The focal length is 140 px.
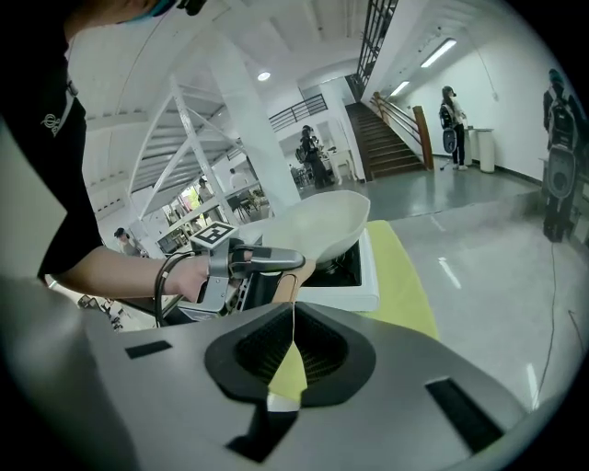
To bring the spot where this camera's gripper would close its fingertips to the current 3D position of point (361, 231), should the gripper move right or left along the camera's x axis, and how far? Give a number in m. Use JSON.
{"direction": "right", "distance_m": 0.149}

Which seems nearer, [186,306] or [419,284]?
[186,306]

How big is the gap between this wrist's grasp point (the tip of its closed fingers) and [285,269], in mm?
101

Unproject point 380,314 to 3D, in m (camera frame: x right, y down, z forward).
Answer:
(0.191, 0.173, 0.256)

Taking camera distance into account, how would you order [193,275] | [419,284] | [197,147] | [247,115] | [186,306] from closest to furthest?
[186,306]
[193,275]
[419,284]
[197,147]
[247,115]

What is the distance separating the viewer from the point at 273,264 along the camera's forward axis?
20.0 cm

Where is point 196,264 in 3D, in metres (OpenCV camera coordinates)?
(-0.150, 0.045, 0.188)

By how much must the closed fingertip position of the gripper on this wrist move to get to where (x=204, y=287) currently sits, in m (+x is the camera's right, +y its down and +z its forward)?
(-0.120, 0.021, 0.067)

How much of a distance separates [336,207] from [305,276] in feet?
0.976

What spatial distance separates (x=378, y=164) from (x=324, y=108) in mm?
4467

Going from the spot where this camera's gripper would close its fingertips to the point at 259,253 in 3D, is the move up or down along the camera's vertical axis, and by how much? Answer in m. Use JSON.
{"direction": "up", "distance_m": 0.026}

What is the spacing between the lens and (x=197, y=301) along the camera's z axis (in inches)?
6.20

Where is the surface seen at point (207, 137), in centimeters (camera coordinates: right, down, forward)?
(-61.0, -69.5, 77.8)

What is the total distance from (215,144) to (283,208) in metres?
0.820

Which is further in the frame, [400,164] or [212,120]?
[400,164]

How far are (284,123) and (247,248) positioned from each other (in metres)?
7.254

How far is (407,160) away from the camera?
2197 mm

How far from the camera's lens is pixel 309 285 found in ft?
1.035

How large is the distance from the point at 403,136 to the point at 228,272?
13.829 ft

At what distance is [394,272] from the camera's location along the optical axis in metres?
0.323

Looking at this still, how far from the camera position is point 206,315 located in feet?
0.499

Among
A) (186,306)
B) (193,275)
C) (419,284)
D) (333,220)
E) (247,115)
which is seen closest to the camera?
(186,306)

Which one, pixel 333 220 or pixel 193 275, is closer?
pixel 193 275

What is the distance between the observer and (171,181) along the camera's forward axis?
112.5cm

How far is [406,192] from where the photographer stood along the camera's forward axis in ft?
5.159

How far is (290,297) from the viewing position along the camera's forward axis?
0.177 m

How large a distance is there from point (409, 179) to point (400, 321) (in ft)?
8.592
